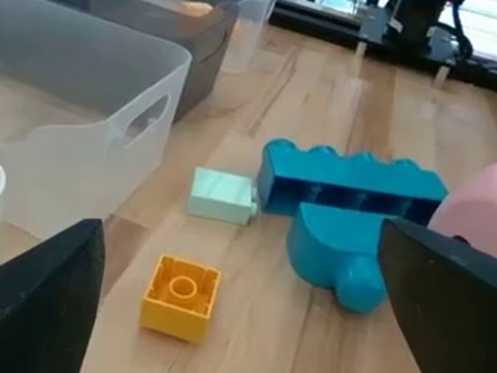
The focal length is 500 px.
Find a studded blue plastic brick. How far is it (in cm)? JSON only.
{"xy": [332, 237], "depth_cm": 27.9}
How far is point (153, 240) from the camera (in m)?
0.30
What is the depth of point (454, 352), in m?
0.08
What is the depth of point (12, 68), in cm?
41.4
